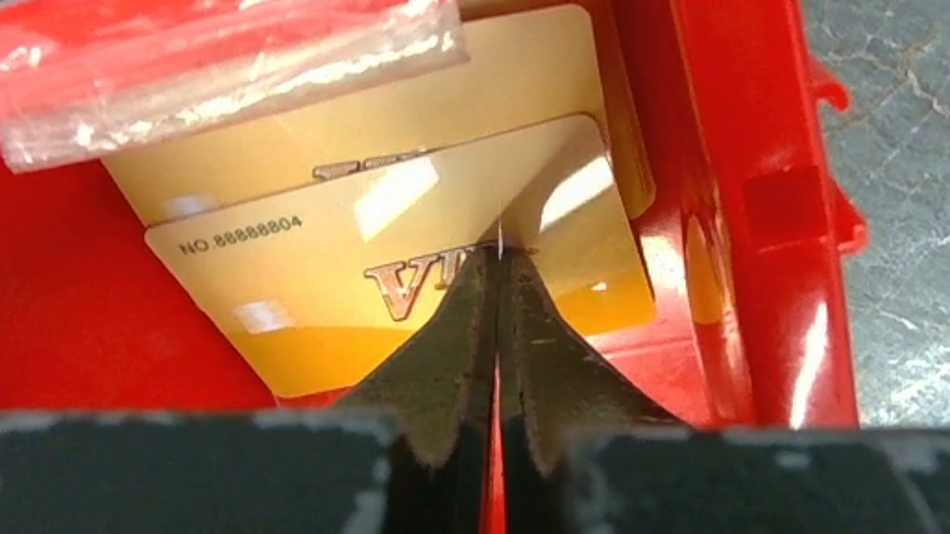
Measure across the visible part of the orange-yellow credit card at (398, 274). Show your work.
True size: about 8.2 cm
Opposite edges: (215, 323), (624, 214)
Size in the image = sqrt((624 - 215)^2 + (323 - 214)^2) = 423 px
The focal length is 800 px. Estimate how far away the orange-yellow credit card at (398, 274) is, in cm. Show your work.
Depth = focal length * true size / size in the image = 800 * 8.2 / 423 = 15.5 cm
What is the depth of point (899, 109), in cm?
14.4
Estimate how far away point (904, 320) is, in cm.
16.0
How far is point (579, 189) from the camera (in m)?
0.14
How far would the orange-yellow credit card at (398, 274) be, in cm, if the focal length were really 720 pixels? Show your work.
Depth = focal length * true size / size in the image = 720 * 8.2 / 423 = 14.0 cm
